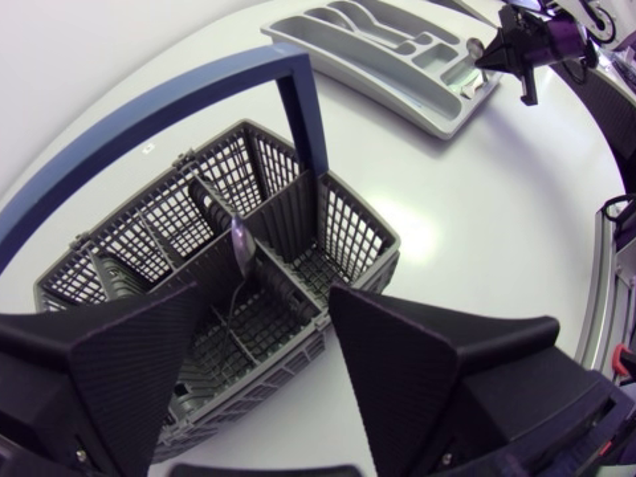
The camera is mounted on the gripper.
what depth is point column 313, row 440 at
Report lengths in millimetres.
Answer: Somewhere near 213 millimetres.
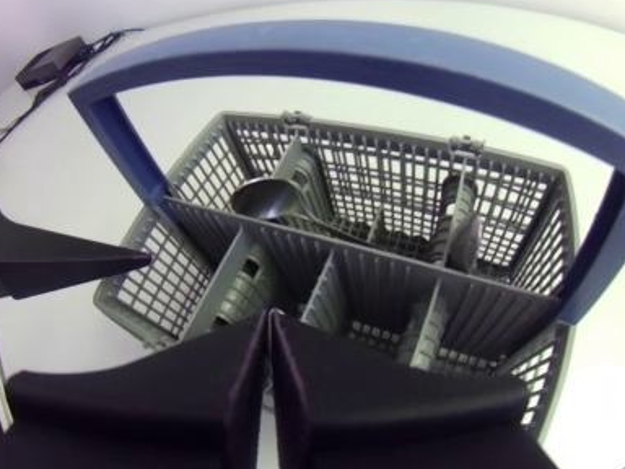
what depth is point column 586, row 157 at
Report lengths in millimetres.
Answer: Somewhere near 290 millimetres.
